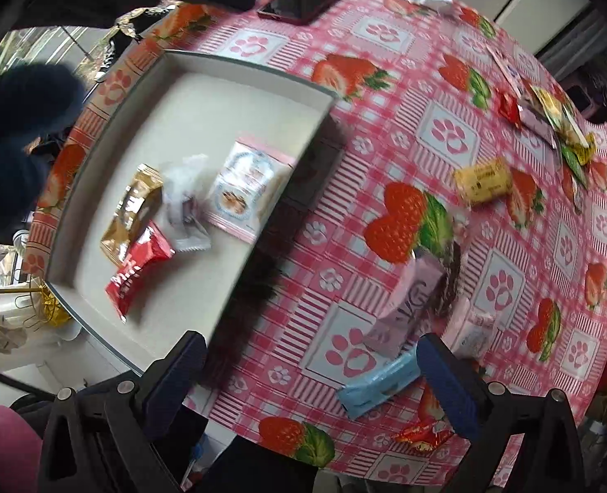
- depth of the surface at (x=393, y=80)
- 0.22 meters.
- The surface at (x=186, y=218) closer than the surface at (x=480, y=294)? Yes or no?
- Yes.
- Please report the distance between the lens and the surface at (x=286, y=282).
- 0.20 meters.
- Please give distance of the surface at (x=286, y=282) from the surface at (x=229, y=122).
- 0.15 meters.
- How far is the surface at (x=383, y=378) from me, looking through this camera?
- 0.18 meters.
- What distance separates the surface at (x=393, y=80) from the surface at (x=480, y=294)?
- 0.24 meters.
